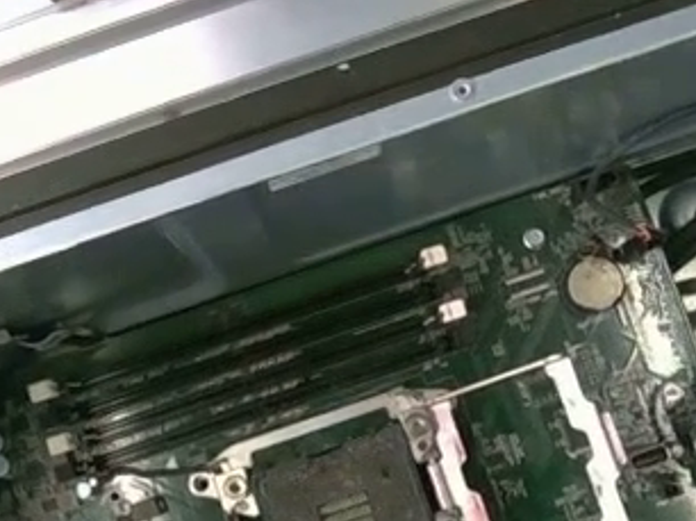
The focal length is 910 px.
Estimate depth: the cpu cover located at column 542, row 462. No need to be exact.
Estimated at 325 millimeters.
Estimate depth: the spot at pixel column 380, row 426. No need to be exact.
Estimated at 326 millimeters.
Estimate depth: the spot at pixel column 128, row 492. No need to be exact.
Estimated at 324 millimeters.
